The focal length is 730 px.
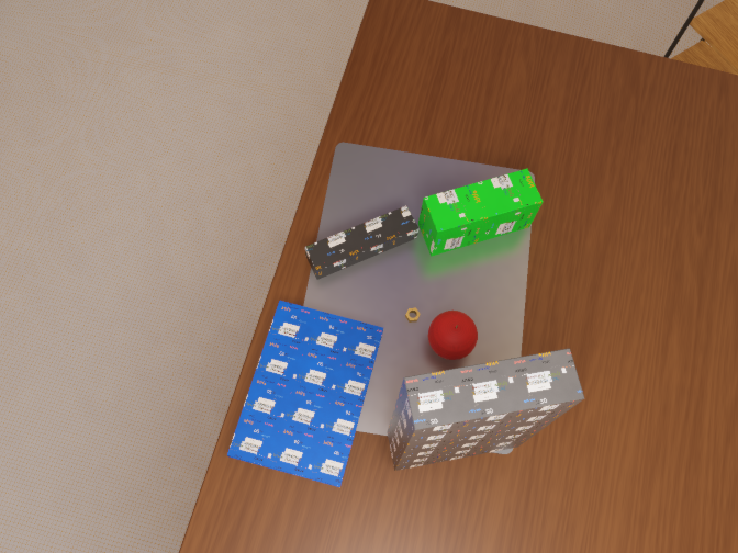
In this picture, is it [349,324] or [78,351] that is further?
[78,351]

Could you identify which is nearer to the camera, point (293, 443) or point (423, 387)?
point (423, 387)

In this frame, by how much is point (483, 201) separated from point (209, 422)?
43.44 inches

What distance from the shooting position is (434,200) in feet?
3.568

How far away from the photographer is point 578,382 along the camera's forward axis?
757 mm

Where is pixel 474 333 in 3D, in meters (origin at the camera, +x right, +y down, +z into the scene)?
(0.152, 0.081, 1.049)

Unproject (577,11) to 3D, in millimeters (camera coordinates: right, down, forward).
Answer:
(698, -889, 2442)

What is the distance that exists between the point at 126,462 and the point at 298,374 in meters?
0.991

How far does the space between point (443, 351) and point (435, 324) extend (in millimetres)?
41

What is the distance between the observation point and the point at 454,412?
0.742m

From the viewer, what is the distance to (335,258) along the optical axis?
43.48 inches

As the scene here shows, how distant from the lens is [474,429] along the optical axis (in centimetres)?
80.7

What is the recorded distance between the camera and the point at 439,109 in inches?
49.49

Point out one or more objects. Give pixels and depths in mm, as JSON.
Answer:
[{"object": "book", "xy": [306, 394], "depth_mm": 1047}, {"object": "box", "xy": [361, 243], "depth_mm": 1115}]

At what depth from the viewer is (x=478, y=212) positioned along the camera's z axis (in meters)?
1.082

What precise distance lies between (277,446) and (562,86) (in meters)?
0.784

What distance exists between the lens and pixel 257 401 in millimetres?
1041

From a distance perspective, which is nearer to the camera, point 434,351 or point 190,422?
point 434,351
